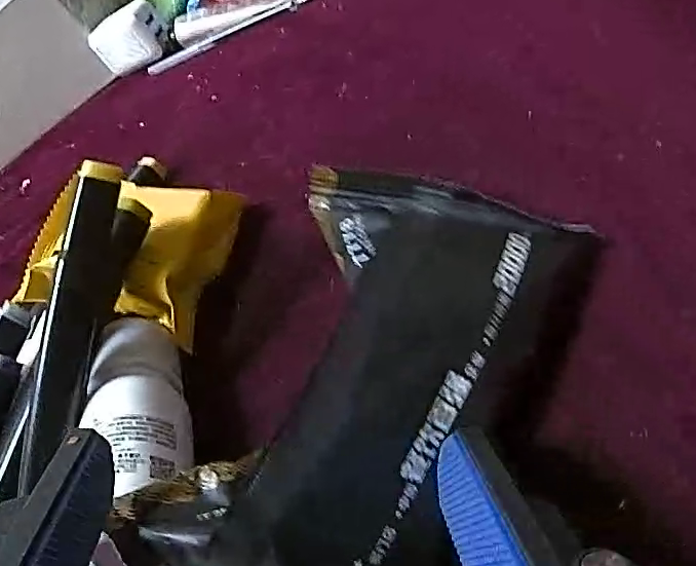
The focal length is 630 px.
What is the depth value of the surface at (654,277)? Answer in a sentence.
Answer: From where the picture was taken, the surface at (654,277) is about 145 mm away.
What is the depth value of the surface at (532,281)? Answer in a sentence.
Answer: From where the picture was taken, the surface at (532,281) is about 143 mm away.
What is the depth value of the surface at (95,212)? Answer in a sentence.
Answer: From where the picture was taken, the surface at (95,212) is about 173 mm away.
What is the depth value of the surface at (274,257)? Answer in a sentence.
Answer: From where the picture was taken, the surface at (274,257) is about 221 mm away.
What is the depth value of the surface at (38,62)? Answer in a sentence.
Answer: From where the picture was taken, the surface at (38,62) is about 393 mm away.
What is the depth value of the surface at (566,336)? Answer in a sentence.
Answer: From where the picture was taken, the surface at (566,336) is about 149 mm away.
